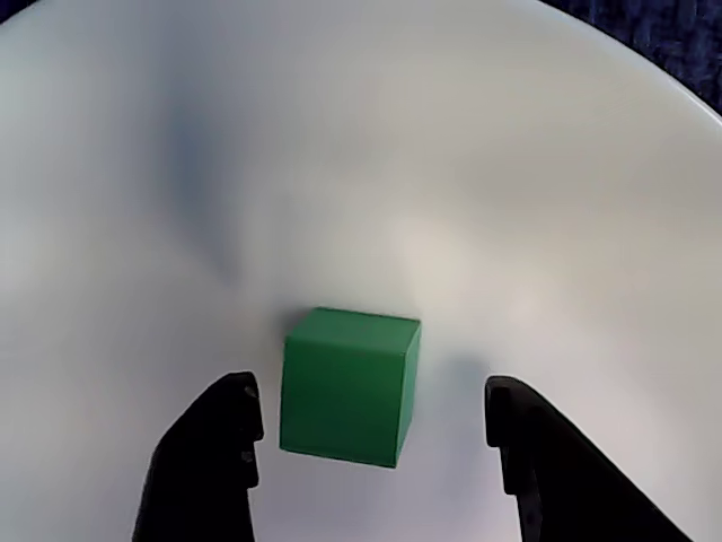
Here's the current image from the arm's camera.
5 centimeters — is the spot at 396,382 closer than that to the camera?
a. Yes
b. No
b
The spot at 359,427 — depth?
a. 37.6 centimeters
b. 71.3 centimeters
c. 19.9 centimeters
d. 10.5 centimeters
d
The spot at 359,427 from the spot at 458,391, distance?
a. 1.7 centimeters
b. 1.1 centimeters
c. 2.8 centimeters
c
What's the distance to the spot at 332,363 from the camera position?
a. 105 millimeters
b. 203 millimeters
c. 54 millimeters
a
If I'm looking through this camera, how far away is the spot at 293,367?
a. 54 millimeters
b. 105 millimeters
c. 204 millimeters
b
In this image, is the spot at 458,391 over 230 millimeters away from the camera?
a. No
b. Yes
a
